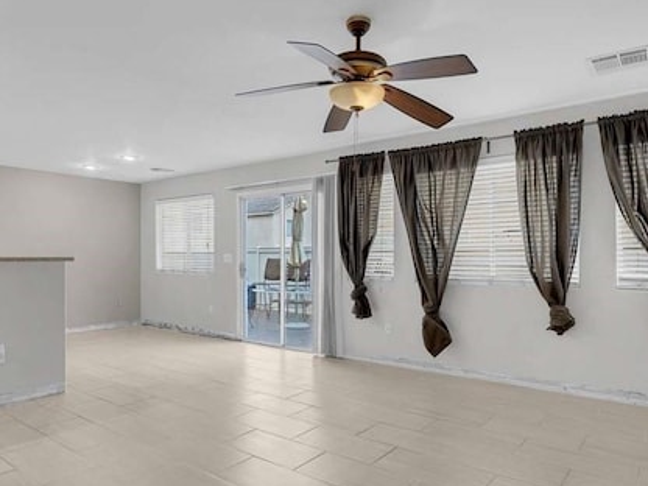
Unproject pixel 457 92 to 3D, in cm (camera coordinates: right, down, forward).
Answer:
(112, -125, 408)

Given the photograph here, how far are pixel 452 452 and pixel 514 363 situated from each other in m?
1.89

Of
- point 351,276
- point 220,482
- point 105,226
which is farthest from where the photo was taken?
point 105,226

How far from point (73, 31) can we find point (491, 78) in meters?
2.90

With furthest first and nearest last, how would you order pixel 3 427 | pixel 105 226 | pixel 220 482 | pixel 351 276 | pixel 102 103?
pixel 105 226 → pixel 351 276 → pixel 102 103 → pixel 3 427 → pixel 220 482

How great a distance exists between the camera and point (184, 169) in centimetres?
760

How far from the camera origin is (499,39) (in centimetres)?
311

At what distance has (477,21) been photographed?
2859 mm

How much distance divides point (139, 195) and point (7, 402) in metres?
5.44

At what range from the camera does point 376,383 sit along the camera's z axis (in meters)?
4.70

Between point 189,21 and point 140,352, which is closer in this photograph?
point 189,21

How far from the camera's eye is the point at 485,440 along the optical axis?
3239mm

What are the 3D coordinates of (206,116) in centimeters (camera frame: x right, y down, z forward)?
(-113, -122, 479)

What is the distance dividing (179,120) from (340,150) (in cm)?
200

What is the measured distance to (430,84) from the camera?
389 centimetres

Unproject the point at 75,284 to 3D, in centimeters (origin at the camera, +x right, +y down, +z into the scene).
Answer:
(-401, 68, 793)

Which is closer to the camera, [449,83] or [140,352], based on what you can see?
[449,83]

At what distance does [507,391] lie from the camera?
173 inches

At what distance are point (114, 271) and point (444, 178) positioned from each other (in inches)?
240

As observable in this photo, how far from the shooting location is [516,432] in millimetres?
3380

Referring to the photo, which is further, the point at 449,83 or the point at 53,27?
the point at 449,83

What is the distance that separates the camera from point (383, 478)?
266 centimetres

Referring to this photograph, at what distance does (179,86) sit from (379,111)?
178 centimetres
